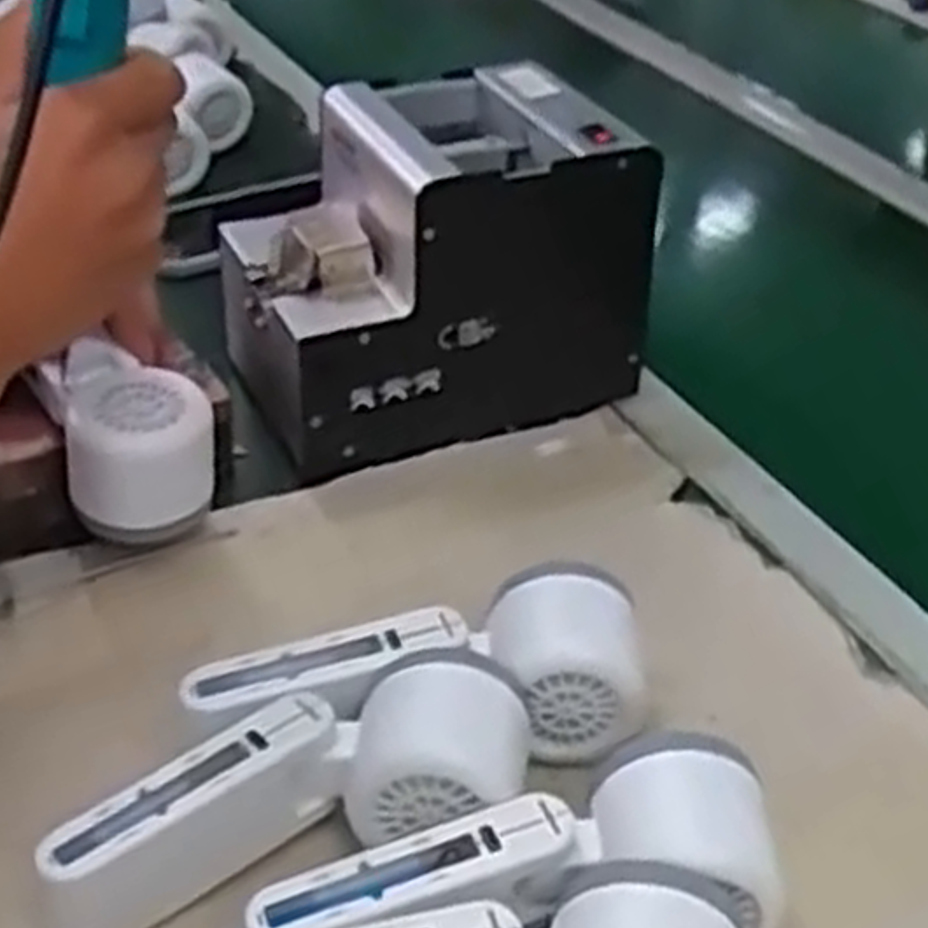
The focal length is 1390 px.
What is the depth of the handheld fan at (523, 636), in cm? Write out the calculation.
Edge pixels: (199, 724), (631, 596)
Real size: about 16.3 cm
Size in pixels = sqrt((631 - 199)^2 + (724 - 596)^2) = 451 px
Distance from the camera = focal length * real size / size in pixels = 1390 * 16.3 / 451 = 50.2 cm
